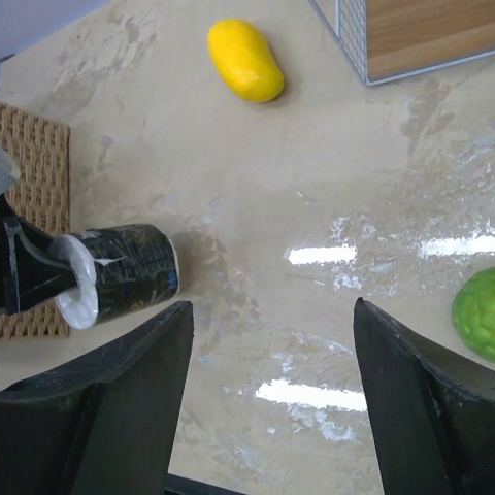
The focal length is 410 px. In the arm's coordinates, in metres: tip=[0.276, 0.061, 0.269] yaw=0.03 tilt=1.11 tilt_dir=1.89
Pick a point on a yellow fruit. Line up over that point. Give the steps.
Yellow fruit: at (240, 52)
Going straight down, the gripper lands at: (416, 311)
Error right in the picture ≈ -0.157 m
Error up in the picture ≈ 0.279 m
Picture right, in the arm's axes = (cos(yaw), sin(yaw)) = (cos(0.03), sin(0.03)) = (1.000, 0.030)
Picture up, in the arm's axes = (-sin(yaw), cos(yaw)) = (-0.030, 1.000)
Move = error right × picture right + error up × picture up = -0.157 × (1.000, 0.030) + 0.279 × (-0.030, 1.000) = (-0.165, 0.274) m
Goal = tip + move = (0.276, 0.061) + (-0.165, 0.274) = (0.111, 0.335) m
Length of the move = √((-0.165)² + 0.274²) = 0.320 m
Lined up already (within 0.02 m)? 0.320 ≥ 0.02, so no
